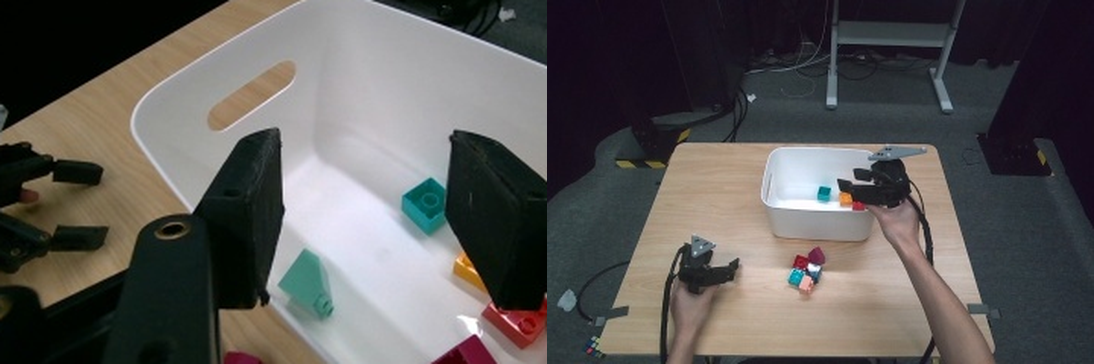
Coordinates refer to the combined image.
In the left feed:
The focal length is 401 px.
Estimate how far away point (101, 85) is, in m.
0.513
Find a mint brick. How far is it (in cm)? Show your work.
Location: (306, 283)
Opposite edges: (291, 267), (332, 301)
Size in pixels = sqrt((332 - 291)**2 + (301 - 267)**2) = 53 px
Real size ~ 3.9 cm
Depth = focal length * real size / size in pixels = 401 * 3.9 / 53 = 29.5 cm
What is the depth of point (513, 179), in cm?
7.8
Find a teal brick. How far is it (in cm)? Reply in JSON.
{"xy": [423, 204], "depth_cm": 30.4}
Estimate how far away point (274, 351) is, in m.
0.276
